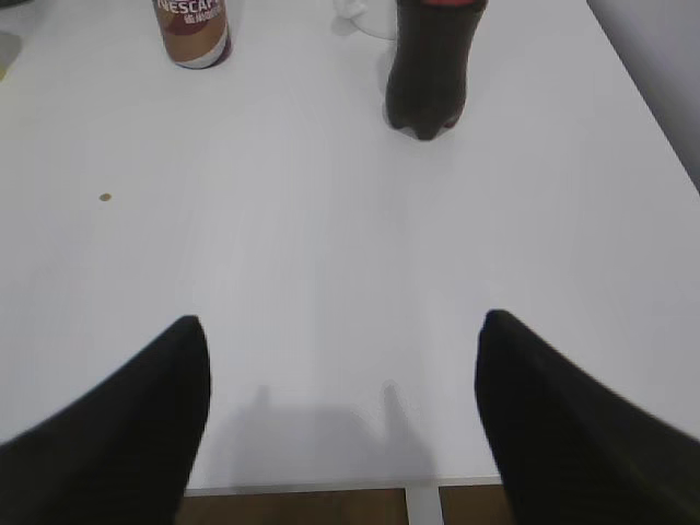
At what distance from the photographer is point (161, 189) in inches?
14.41

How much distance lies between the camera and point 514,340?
0.332ft

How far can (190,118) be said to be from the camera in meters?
0.410

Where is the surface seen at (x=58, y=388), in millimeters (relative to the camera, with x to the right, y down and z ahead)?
(-154, 77, 283)

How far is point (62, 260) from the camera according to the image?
1.081ft

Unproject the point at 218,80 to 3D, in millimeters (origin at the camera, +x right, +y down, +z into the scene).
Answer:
(-109, -132, 438)

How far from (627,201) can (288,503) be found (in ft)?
0.948

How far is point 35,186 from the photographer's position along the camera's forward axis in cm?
36.5

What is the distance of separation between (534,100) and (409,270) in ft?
0.644

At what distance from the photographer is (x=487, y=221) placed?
35.7 centimetres

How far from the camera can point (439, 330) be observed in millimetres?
309

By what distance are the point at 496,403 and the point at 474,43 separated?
428 millimetres

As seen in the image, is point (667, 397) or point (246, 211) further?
point (246, 211)

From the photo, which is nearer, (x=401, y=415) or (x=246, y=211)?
(x=401, y=415)

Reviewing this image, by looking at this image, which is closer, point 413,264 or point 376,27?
point 413,264

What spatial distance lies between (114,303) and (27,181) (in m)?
0.125

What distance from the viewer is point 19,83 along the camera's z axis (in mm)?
435

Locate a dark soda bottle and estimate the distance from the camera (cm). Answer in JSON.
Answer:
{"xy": [430, 66], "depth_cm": 35.4}
